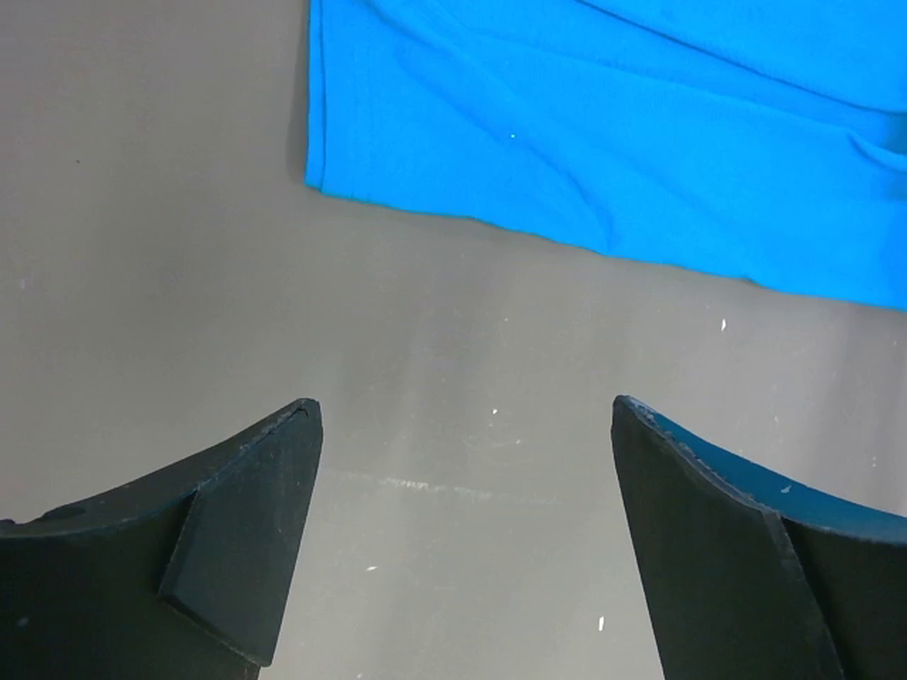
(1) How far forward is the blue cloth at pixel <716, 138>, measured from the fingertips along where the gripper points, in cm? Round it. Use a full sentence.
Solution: Looking down the gripper's axis, the fingertips are behind the blue cloth at pixel <716, 138> by 20 centimeters.
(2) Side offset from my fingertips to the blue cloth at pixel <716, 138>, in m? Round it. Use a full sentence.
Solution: The left/right displacement of the blue cloth at pixel <716, 138> relative to the tool tip is 0.14 meters to the right.
